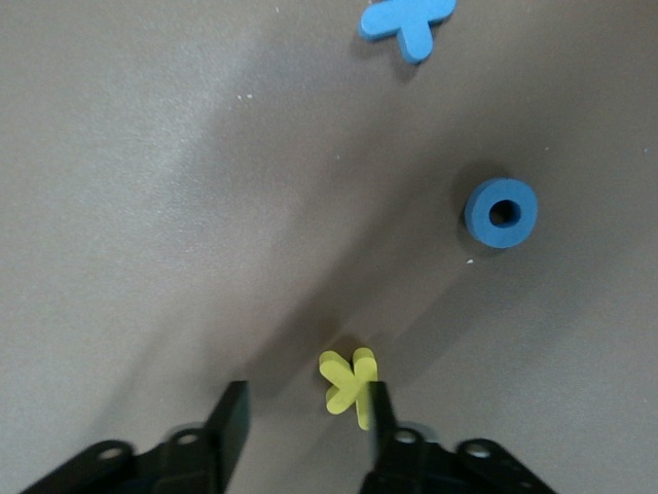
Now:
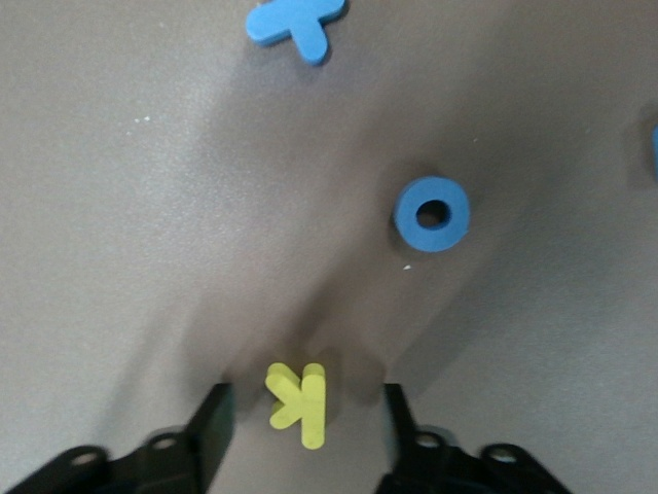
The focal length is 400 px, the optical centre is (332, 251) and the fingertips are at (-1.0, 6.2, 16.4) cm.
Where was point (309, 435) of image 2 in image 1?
[365, 417]
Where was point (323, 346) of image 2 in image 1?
[372, 332]
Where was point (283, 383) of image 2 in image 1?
[336, 369]
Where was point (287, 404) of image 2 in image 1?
[342, 389]
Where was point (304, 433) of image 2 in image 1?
[360, 416]
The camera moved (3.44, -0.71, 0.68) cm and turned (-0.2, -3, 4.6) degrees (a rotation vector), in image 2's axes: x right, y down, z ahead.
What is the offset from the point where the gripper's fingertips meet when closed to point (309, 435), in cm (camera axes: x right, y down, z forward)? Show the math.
In image 1: (365, 417)
Lens distortion: small
Without the rotation = (365, 417) rotated by (0.2, 3, -4.6) degrees = (399, 412)
Disparity in x = 399 − 309 = 90 px
Pixels from centre = 399 − 332 = 67 px
Depth = (focal length × move right − pixels from centre × move ahead) / disparity = (400 × 3.44 − 67 × 0.68) / 90 = (1376 − 45.56) / 90 = 1330.44 / 90 = 14.8 cm
Right of the camera = (x − centre x) × depth / focal length = (309 − 332) × 14.8 / 400 = -0.9 cm
Down from the camera = (y − centre y) × depth / focal length = (435 − 251) × 14.8 / 400 = 6.8 cm
Offset = (right, down, depth) − fingertips = (-0.9, 6.8, 14.8) − (-1.0, 6.2, 16.4) = (0.1, 0.6, -1.6) cm
Between the fingers? yes
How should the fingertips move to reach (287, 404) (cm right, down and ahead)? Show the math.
In image 1: (342, 389)
Lens distortion: small
Without the rotation = (342, 389) rotated by (0.2, 3, -4.6) degrees = (374, 386)
Disparity in x = 374 − 287 = 87 px
Pixels from centre = 374 − 332 = 42 px
Depth = (focal length × move right − pixels from centre × move ahead) / disparity = (400 × 3.44 − 42 × 0.68) / 87 = (1376 − 28.56) / 87 = 1347.44 / 87 = 15.5 cm
Right of the camera = (x − centre x) × depth / focal length = (287 − 332) × 15.5 / 400 = -1.7 cm
Down from the camera = (y − centre y) × depth / focal length = (404 − 251) × 15.5 / 400 = 5.9 cm
Offset = (right, down, depth) − fingertips = (-1.7, 5.9, 15.5) − (-1.0, 6.2, 16.4) = (-0.7, -0.3, -0.9) cm
Between the fingers? yes
